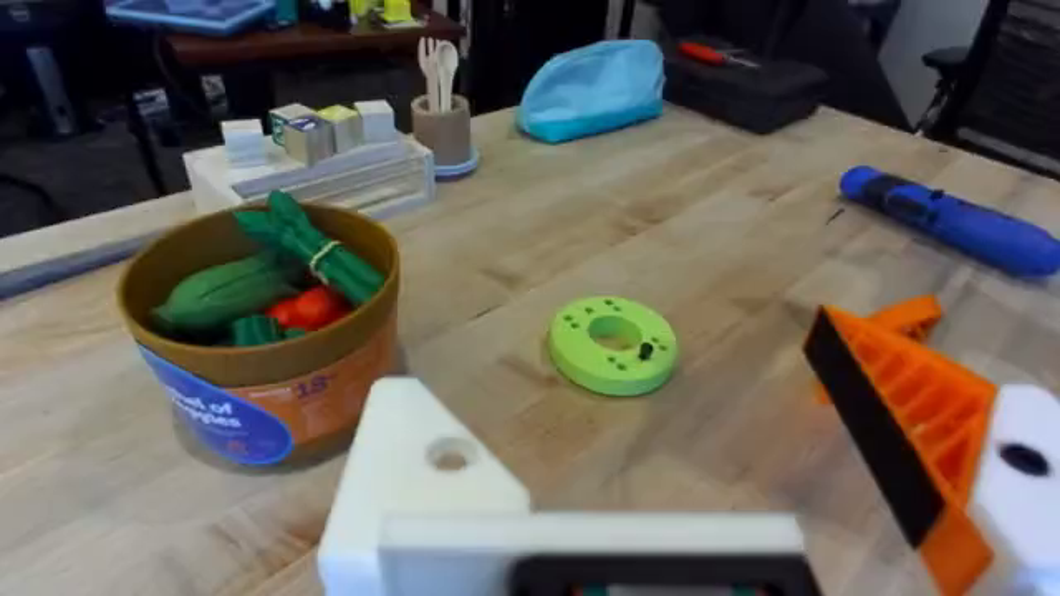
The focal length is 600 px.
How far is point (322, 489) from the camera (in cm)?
32.6
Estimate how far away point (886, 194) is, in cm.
61.9
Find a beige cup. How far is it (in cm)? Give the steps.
Position in the image: (439, 126)
Opposite edges: (414, 132), (469, 129)
Span in the image = √((469 - 414)² + (132 - 129)²) = 55 px
Physical span ≈ 5.5 cm
Depth = focal length · physical span / span in the image = 600 · 5.5 / 55 = 60.0 cm
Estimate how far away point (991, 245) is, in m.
0.56
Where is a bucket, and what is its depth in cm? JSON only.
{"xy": [267, 399], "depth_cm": 29.1}
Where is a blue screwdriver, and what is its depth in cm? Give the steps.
Position in the image: (999, 239)
Opposite edges: (942, 241), (961, 199)
Span in the image = √((961 - 942)² + (241 - 199)²) = 46 px
Physical span ≈ 4.3 cm
Depth = focal length · physical span / span in the image = 600 · 4.3 / 46 = 56.1 cm
